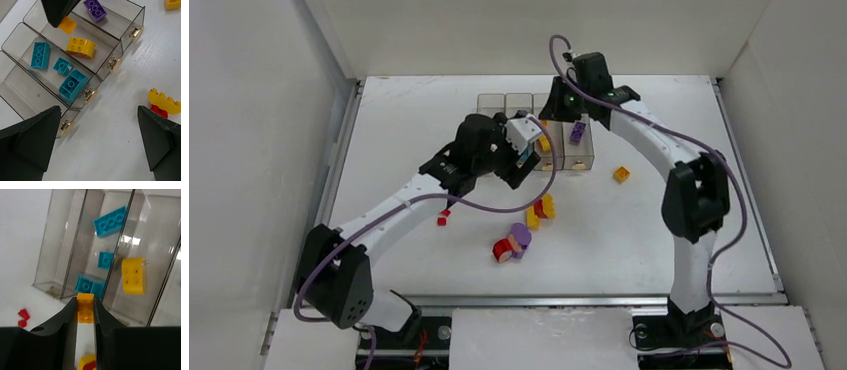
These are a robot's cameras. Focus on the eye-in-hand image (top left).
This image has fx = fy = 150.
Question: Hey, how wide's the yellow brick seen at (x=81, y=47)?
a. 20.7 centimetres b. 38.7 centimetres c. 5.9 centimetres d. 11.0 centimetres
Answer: c

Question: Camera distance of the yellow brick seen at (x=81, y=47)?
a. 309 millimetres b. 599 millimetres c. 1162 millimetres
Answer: a

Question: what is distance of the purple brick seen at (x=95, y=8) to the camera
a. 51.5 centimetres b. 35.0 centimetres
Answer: b

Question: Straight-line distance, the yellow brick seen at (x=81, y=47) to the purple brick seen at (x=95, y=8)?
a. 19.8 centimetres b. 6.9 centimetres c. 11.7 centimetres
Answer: c

